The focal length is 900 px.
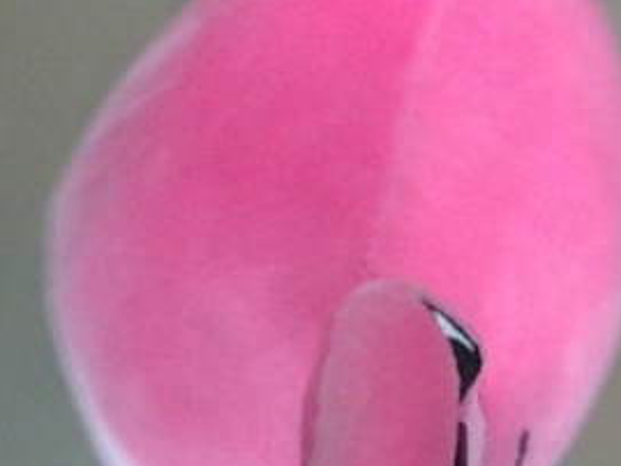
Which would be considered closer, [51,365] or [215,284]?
[215,284]

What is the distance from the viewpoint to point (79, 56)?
0.359m

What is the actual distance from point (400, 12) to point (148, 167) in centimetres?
5.9

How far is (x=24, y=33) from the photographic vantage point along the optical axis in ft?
1.168

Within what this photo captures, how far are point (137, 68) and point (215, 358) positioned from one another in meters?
0.078

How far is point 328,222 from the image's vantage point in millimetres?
158

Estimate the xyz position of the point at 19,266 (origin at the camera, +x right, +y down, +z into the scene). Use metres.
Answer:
(-0.119, 0.013, 0.394)

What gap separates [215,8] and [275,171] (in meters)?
0.049

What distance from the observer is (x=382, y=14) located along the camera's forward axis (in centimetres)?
18.2

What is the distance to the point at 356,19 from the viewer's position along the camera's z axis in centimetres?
18.1

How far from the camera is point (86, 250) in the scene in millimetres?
183

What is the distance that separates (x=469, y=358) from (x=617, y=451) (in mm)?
304

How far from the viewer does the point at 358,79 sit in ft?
0.569

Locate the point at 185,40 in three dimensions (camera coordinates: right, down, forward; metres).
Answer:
(-0.026, -0.041, 0.194)

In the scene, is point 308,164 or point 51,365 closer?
point 308,164

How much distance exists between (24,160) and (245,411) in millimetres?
250

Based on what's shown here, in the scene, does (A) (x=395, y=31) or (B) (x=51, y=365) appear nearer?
(A) (x=395, y=31)

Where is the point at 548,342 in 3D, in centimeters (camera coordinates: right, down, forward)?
(4.6, 2.1, 16.8)

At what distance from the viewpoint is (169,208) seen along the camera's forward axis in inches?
6.84

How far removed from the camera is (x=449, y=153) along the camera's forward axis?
0.545 feet

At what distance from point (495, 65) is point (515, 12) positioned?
0.71 inches
